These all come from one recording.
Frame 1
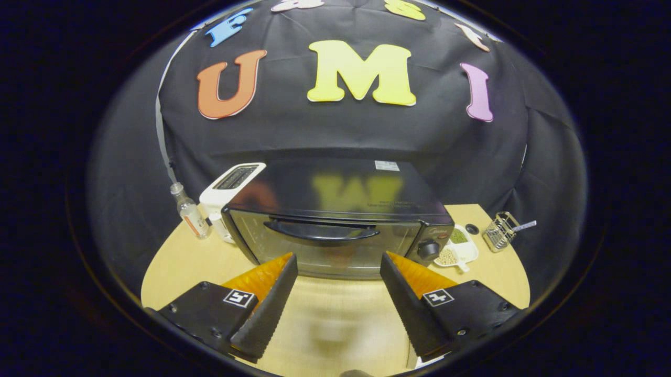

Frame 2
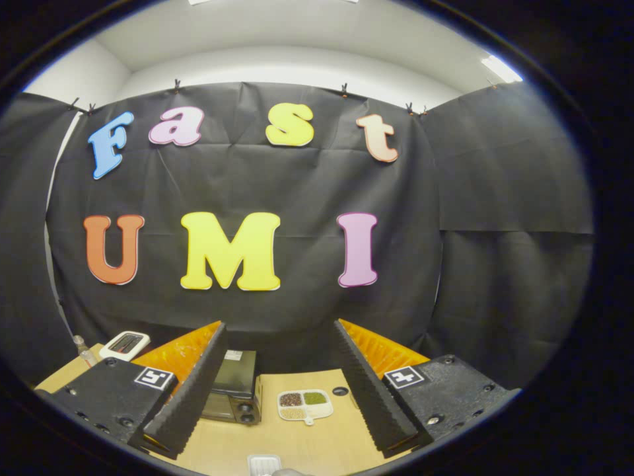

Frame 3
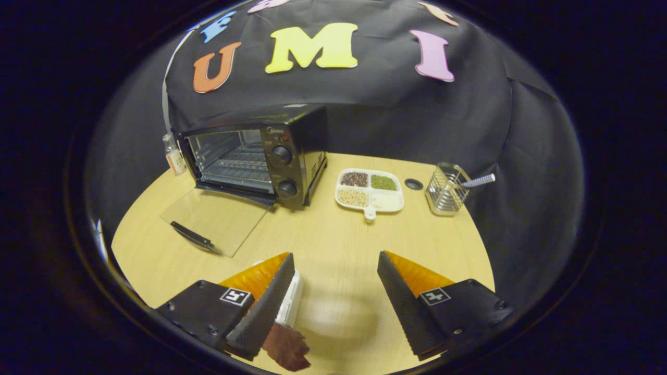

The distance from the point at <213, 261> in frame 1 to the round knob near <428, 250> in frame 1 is 46.5 cm.
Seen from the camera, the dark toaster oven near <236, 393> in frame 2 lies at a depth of 30.4 cm.
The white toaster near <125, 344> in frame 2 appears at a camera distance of 37.8 cm.
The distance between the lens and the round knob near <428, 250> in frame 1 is 20.2 cm.
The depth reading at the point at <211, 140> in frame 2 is 65.0 cm.
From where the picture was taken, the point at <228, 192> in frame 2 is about 67.4 cm away.
